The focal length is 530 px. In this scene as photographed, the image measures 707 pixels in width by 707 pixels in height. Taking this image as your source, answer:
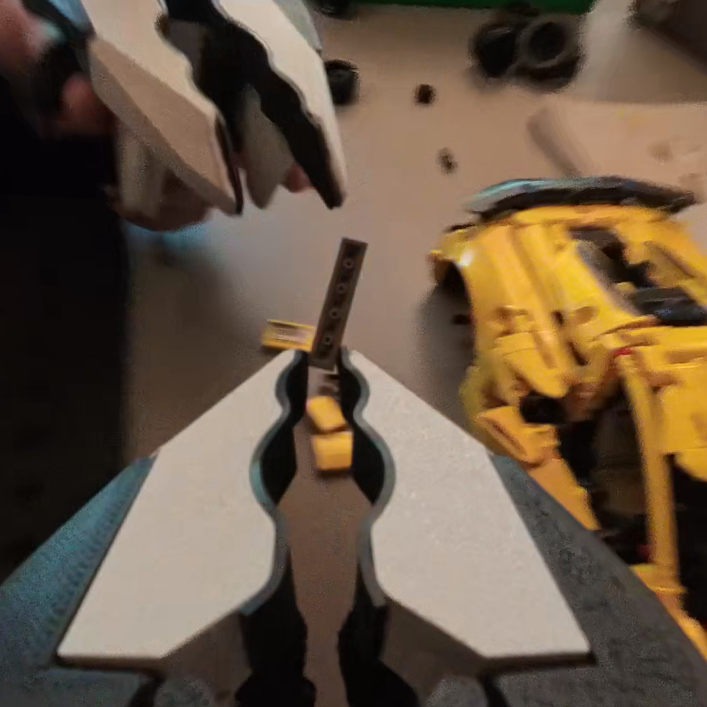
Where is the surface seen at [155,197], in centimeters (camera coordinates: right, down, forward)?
(-6.9, -5.2, 18.7)

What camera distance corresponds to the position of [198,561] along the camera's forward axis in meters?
0.07

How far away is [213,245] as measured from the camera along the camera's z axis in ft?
0.94

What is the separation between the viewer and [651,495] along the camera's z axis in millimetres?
155

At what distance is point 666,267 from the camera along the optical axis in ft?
0.73

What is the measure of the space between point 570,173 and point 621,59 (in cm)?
18.5

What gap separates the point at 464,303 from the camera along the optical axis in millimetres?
280

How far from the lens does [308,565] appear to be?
0.605ft

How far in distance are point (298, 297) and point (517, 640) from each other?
0.22m

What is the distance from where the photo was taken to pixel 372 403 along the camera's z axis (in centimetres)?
11.0

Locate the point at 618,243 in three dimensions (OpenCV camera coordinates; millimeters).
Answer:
(113, -45, 238)

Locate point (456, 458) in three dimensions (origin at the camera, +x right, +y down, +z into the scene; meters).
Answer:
(0.018, 0.020, 0.094)

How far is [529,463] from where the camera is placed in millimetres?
177

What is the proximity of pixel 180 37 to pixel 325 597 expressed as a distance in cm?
21.9

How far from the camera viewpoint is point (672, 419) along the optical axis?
16.2cm
